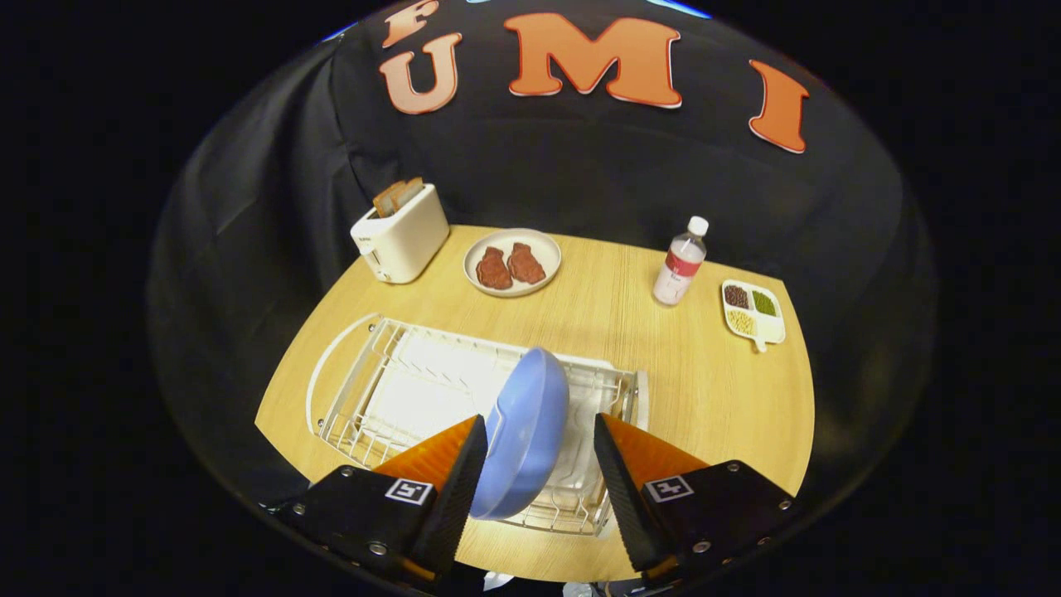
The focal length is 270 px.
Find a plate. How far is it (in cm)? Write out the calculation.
Position in the image: (502, 239)
Opposite edges: (463, 262), (559, 262)
Size in the image = 559 - 463 = 96 px
Actual size ≈ 19.6 cm
Depth = focal length * actual size / size in the image = 270 * 19.6 / 96 = 55.1 cm
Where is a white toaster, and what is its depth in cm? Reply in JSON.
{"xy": [399, 239], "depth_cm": 44.9}
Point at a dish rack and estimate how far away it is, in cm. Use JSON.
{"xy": [428, 374], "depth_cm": 38.1}
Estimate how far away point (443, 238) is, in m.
0.600
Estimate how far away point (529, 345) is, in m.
0.417
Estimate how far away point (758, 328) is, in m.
0.385
